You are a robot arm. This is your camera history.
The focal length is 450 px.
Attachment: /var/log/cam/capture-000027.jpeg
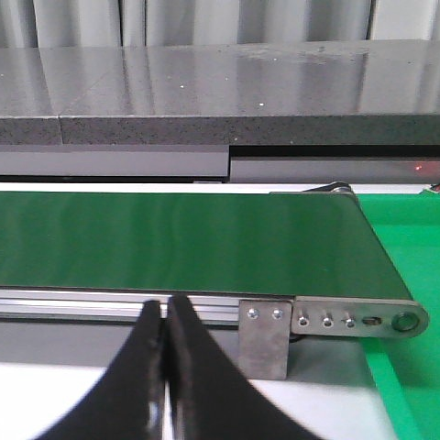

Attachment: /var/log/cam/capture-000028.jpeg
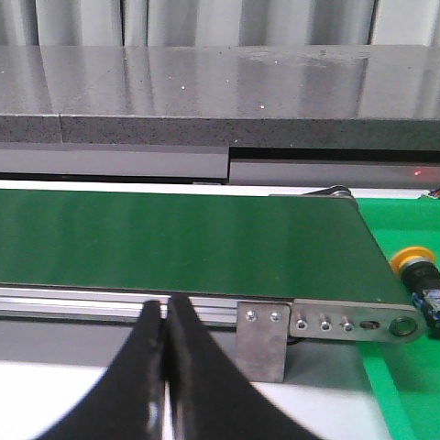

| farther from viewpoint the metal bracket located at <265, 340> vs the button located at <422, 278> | button |
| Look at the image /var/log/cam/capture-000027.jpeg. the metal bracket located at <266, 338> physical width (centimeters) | 3.3 |
